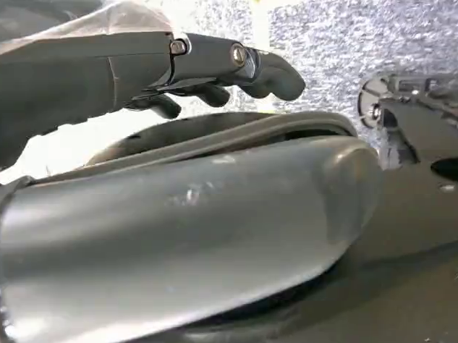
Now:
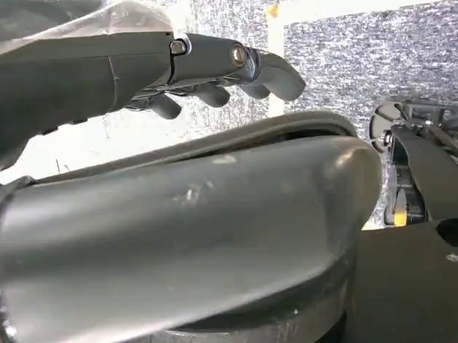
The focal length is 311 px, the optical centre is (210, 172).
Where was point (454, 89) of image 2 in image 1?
[438, 59]
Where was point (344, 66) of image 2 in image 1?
[329, 46]
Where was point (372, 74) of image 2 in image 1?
[357, 51]
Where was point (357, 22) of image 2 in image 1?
[339, 0]
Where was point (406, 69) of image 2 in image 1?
[390, 43]
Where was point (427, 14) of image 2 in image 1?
out of view
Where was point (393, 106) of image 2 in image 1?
[380, 81]
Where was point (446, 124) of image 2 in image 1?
[433, 93]
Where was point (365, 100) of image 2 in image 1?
[351, 79]
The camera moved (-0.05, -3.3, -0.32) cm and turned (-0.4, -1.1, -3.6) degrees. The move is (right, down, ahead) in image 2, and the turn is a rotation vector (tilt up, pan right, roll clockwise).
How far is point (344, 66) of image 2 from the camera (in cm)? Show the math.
Match in image 1: (329, 46)
Lens distortion: small
Without the rotation = (329, 46) rotated by (0.4, 1.1, 3.6) degrees = (344, 50)
Disparity in y = 50 − 66 = -16 px
Pixels from centre = 50 − 172 = -122 px
Depth = (focal length × move down − pixels from centre × move ahead) ÷ disparity = (311 × (-3.3) − (-122) × (-0.32)) ÷ (-16) = (-1026.3 − 39.04) ÷ (-16) = -1065.34 ÷ (-16) = 66.6 cm
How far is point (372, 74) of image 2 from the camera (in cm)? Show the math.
Match in image 1: (357, 51)
Lens distortion: small
Without the rotation = (357, 51) rotated by (0.4, 1.1, 3.6) degrees = (372, 57)
Disparity in y = 57 − 74 = -17 px
Pixels from centre = 57 − 172 = -115 px
Depth = (focal length × move down − pixels from centre × move ahead) ÷ disparity = (311 × (-3.3) − (-115) × (-0.32)) ÷ (-17) = (-1026.3 − 36.8) ÷ (-17) = -1063.1 ÷ (-17) = 62.5 cm
